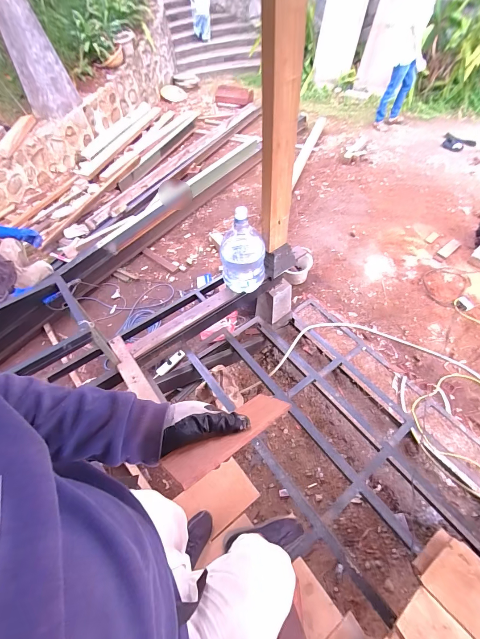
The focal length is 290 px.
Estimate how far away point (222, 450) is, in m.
0.375
